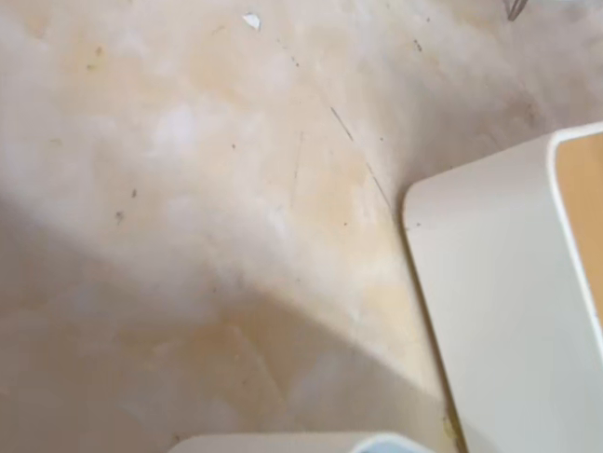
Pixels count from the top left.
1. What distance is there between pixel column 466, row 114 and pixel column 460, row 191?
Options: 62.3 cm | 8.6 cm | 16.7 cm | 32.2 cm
8.6 cm
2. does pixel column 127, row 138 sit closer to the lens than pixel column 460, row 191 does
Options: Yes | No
Yes
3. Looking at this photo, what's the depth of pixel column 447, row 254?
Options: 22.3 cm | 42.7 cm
22.3 cm
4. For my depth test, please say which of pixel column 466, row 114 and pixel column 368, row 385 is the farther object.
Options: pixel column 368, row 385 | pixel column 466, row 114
pixel column 466, row 114
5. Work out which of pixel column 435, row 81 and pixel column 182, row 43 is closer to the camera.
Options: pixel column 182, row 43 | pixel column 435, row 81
pixel column 182, row 43
